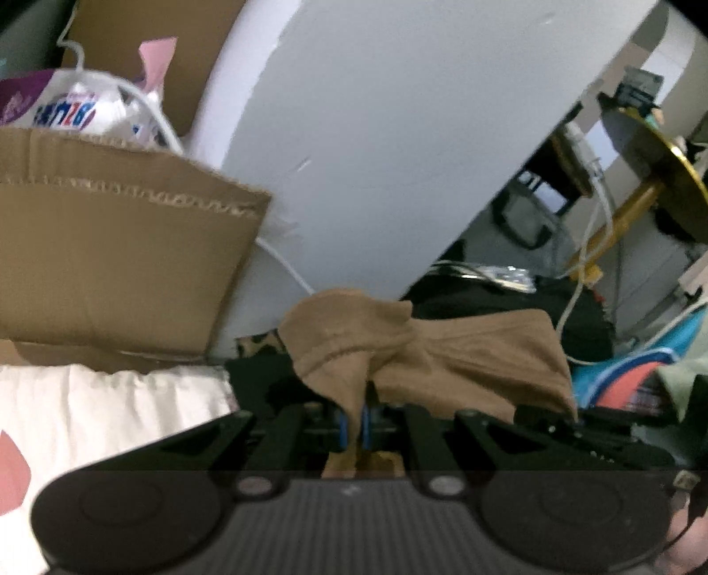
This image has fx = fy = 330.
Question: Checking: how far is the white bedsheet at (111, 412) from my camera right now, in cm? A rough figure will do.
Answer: 22

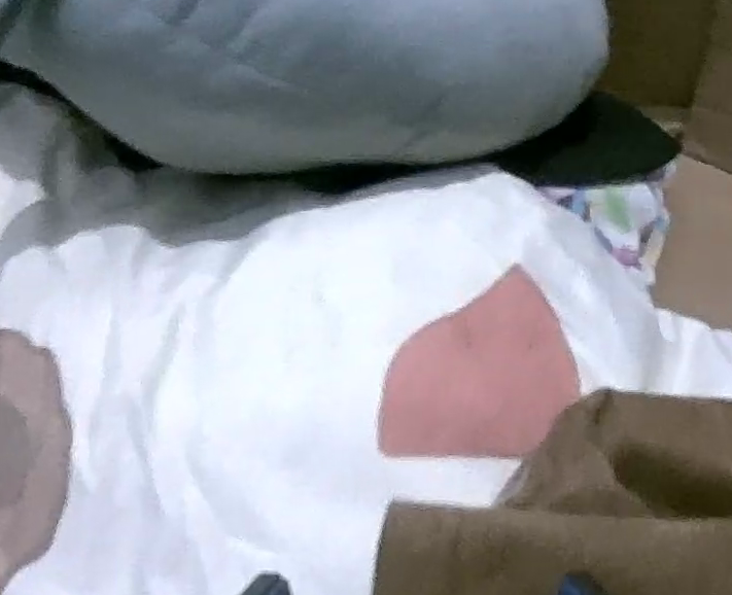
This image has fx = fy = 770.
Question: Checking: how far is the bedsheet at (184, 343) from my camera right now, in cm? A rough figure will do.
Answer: 23

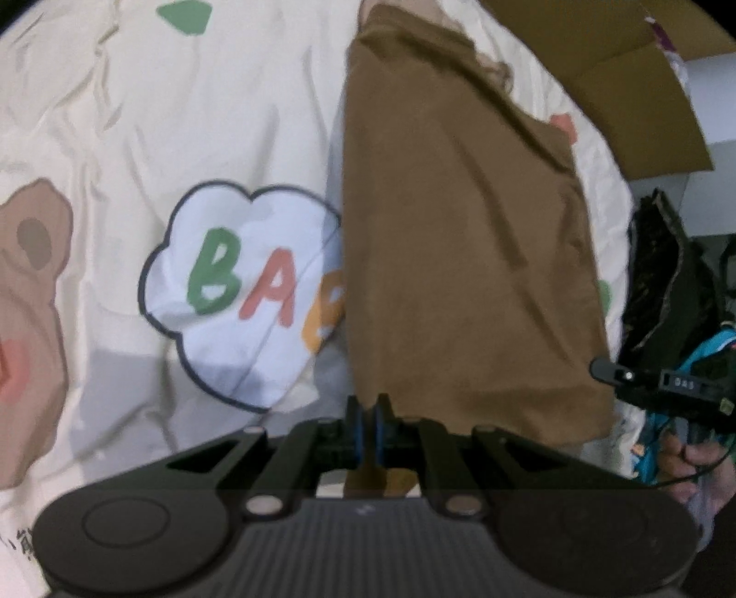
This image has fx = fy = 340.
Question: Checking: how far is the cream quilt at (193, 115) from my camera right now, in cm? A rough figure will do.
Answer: 16

